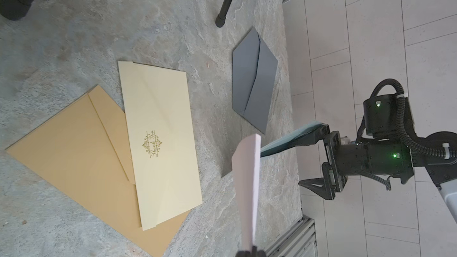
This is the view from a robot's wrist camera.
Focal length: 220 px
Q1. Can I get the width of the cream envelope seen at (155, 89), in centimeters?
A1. Close to 10.0 centimeters.

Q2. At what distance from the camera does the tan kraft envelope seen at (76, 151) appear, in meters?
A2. That's 0.249 meters.

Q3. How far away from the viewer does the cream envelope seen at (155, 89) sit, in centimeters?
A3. Roughly 32.7 centimeters.

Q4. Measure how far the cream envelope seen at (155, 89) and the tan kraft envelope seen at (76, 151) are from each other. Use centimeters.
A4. Approximately 12.7 centimeters.

